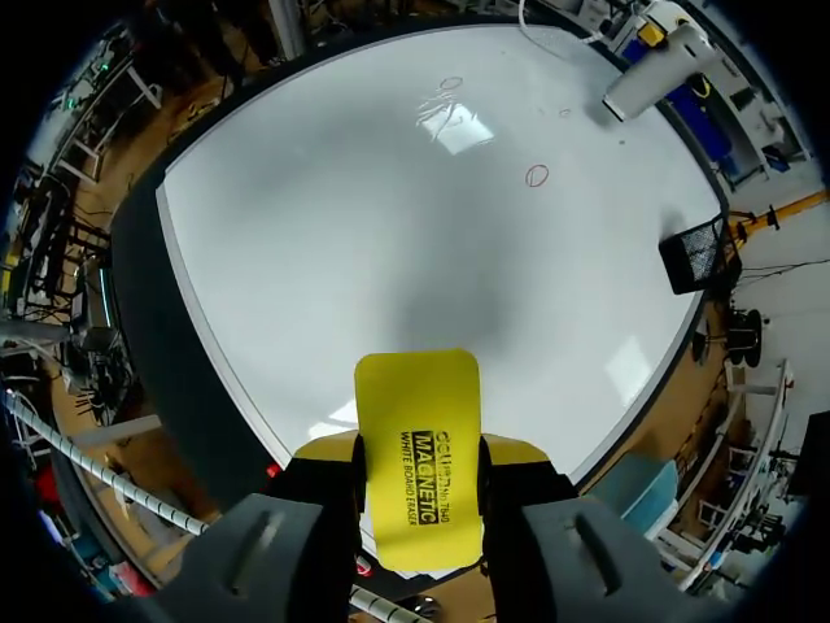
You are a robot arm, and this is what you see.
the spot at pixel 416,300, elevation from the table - 0.0 cm
